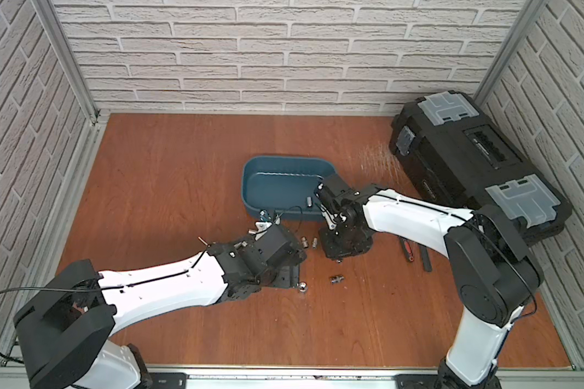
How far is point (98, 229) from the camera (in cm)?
97.7
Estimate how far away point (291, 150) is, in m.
1.15
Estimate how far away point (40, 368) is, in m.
0.42
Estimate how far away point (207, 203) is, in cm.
104.8
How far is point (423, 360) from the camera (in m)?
0.80
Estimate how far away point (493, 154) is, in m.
0.92
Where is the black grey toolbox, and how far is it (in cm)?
(442, 140), 95.4 cm
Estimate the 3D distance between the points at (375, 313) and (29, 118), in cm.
90.7
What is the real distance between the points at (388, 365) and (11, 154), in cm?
91.1
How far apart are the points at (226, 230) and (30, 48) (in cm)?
64.3
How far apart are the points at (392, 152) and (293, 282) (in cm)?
55.3
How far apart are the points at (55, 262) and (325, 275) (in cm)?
63.7
